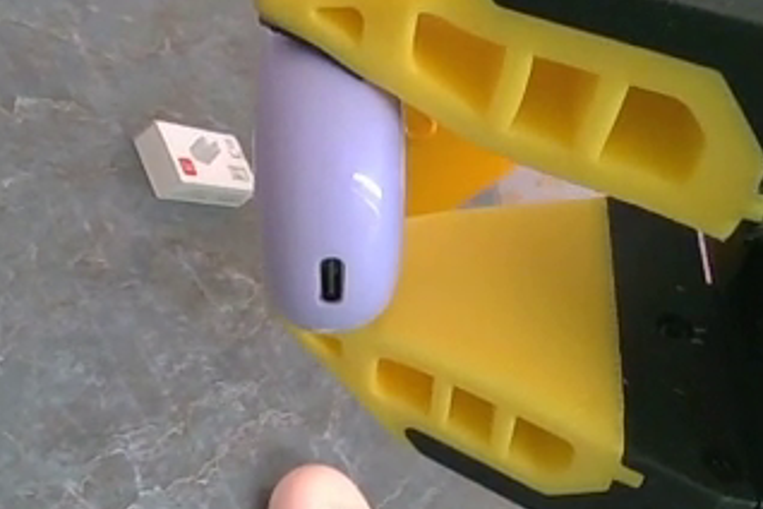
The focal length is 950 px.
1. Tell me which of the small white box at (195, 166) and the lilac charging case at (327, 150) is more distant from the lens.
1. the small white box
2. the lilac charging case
1. the small white box
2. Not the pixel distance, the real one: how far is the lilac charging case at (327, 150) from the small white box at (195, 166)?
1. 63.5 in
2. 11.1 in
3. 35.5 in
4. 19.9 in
2. 11.1 in
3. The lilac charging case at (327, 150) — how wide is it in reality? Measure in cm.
1.9 cm
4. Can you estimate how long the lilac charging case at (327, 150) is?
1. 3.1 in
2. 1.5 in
2. 1.5 in
